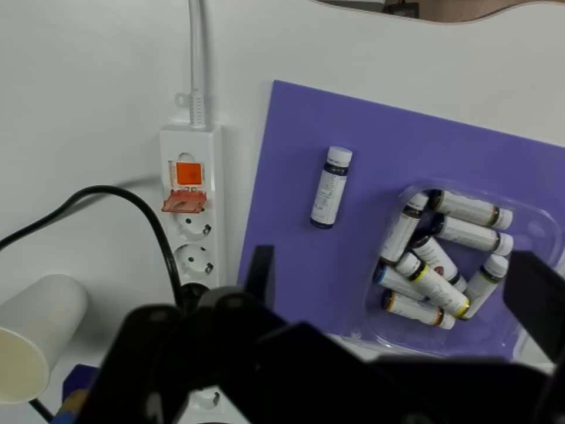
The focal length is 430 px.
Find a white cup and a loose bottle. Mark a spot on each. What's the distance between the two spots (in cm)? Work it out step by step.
White cup: pixel (60, 312), depth ≈ 42.8 cm
Loose bottle: pixel (330, 191), depth ≈ 40.6 cm
Gap in the image plane ≈ 29.2 cm
Depth gap = 42.8 − 40.6 = 2.2 cm
Distance = √(gap in the image plane² + depth gap²) = √(29.2² + 2.2²) = 29.3 cm
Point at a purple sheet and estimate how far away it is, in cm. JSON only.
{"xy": [298, 283], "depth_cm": 47.4}
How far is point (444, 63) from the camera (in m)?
0.386
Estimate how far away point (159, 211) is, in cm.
44.0
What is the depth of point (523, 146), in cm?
41.5
